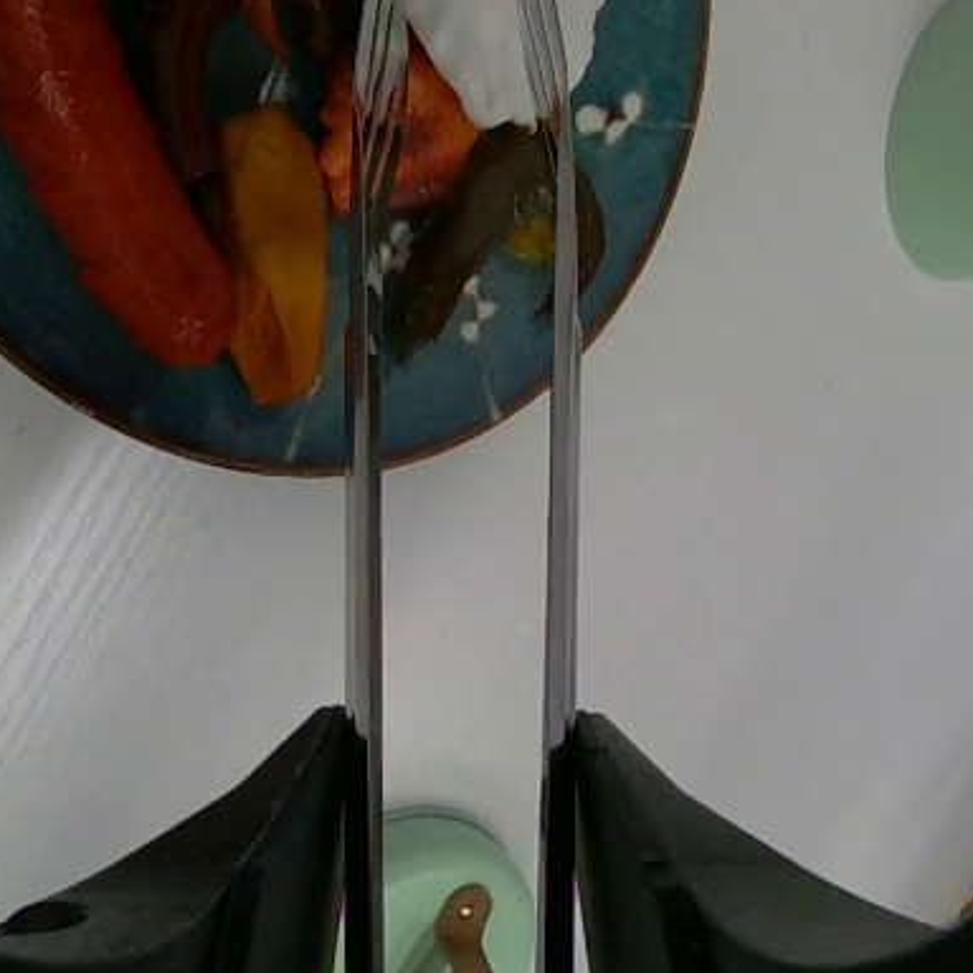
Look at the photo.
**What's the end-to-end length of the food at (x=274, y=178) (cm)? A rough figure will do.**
7 centimetres

